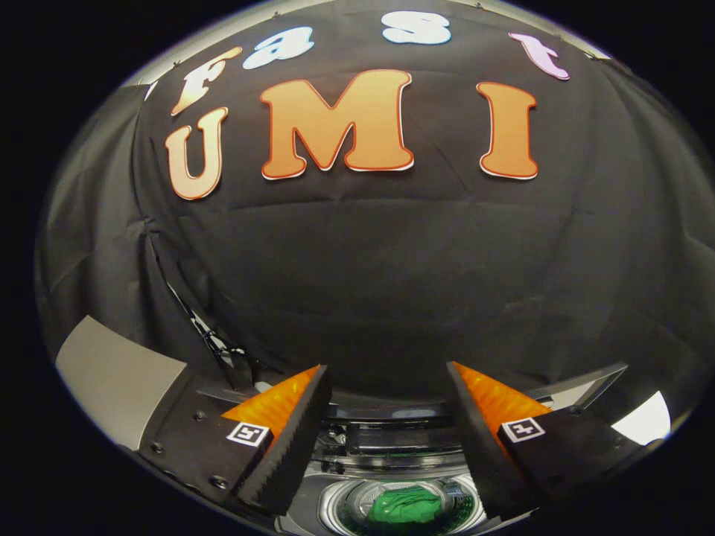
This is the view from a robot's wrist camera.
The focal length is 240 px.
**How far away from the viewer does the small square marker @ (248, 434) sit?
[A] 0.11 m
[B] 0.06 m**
[B]

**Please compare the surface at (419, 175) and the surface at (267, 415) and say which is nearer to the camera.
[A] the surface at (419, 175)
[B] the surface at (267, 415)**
[B]

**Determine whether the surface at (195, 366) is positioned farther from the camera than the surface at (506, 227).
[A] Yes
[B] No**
[A]

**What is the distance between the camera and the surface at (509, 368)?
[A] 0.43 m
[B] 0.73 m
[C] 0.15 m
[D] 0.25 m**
[B]

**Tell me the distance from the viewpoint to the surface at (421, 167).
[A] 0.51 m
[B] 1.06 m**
[A]

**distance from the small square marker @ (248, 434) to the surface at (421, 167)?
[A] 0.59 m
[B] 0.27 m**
[A]

